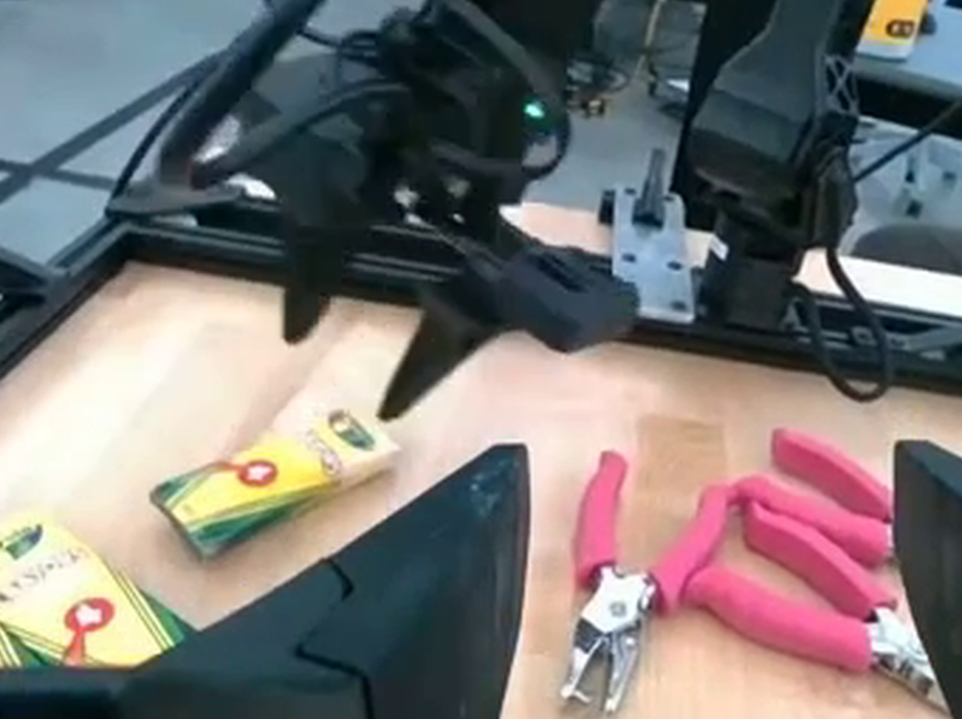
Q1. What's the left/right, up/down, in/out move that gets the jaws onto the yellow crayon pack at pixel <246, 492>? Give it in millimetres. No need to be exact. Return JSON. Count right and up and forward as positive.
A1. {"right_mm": -160, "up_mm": -136, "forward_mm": 221}

